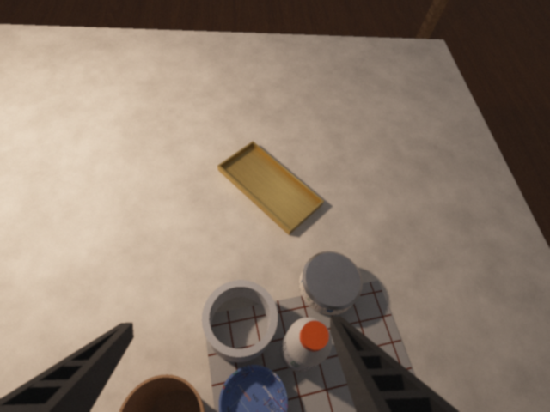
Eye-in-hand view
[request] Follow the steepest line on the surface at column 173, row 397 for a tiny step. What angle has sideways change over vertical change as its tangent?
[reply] 90 degrees.
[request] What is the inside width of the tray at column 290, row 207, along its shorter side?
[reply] 76 mm.
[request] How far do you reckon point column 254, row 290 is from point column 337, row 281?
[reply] 115 mm.
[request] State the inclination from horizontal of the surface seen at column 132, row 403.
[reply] 87 degrees.
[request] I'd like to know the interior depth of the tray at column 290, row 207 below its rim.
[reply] 11 mm.
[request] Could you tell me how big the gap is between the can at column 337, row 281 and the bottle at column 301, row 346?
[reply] 31 mm.
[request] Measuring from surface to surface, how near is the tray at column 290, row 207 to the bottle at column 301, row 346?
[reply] 144 mm.
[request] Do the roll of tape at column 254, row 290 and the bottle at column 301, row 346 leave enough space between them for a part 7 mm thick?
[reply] Yes.
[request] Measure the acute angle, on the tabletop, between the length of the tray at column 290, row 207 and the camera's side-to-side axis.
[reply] 45 degrees.
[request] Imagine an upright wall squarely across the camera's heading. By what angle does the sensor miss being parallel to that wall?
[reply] 59 degrees.
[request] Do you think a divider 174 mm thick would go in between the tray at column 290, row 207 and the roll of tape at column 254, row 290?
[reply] No.
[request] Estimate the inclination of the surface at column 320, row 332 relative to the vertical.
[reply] 90 degrees.
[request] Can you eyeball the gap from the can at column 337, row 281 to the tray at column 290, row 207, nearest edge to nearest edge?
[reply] 55 mm.
